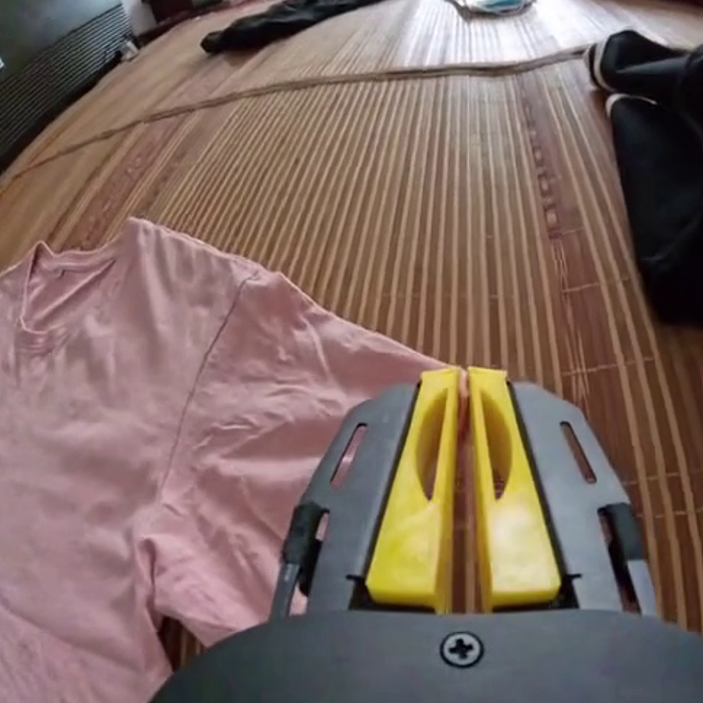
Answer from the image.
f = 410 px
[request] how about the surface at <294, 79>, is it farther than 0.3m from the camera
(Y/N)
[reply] Y.
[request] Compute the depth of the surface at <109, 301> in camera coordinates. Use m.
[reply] 0.427
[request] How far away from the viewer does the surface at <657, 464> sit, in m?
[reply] 0.189
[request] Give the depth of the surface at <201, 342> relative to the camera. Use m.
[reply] 0.349
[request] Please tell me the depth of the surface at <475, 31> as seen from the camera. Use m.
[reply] 0.594
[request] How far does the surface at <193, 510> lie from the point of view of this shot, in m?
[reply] 0.255
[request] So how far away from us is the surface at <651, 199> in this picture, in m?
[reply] 0.235
